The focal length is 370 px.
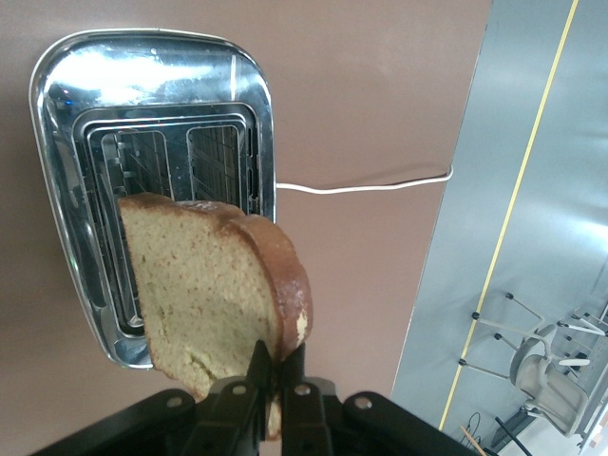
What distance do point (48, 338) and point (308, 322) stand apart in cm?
41.3

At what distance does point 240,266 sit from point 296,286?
0.99 inches

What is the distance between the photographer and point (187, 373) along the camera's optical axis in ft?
0.675

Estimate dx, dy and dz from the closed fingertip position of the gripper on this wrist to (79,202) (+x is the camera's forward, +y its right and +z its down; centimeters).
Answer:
(6.2, -13.0, -7.6)

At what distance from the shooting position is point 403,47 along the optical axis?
554 mm

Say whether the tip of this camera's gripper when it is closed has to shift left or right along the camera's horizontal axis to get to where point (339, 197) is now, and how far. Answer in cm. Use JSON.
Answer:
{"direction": "right", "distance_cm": 6.4}

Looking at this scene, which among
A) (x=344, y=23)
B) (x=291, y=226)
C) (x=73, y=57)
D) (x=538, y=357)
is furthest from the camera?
(x=538, y=357)

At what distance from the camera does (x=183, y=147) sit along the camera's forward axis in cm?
25.0

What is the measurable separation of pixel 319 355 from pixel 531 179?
260.1 centimetres

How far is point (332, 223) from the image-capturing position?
61.0 cm

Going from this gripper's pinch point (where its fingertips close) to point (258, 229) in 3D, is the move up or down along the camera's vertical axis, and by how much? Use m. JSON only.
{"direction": "up", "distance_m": 0.060}

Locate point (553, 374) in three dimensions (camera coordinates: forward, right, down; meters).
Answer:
(2.677, 1.816, 1.069)

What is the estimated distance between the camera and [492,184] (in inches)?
93.78

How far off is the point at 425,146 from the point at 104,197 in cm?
56.5

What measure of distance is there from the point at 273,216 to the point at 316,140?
251 mm

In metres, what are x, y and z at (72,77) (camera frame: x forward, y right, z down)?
(0.201, -0.129, -0.084)

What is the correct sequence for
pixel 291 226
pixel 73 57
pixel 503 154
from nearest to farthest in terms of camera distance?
1. pixel 73 57
2. pixel 291 226
3. pixel 503 154

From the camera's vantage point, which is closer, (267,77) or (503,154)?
(267,77)

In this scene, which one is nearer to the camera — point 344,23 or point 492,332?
point 344,23

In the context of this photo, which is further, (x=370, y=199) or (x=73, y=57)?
(x=370, y=199)

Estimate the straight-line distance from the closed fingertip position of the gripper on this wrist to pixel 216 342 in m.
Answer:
0.036

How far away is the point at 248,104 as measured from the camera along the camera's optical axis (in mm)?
262

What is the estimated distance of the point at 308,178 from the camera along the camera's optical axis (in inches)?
21.56

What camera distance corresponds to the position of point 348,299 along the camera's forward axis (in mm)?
705

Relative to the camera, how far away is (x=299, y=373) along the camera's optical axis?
0.131 m

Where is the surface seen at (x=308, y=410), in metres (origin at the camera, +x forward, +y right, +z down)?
(0.106, 0.001, 0.053)

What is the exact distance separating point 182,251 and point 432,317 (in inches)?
104.28
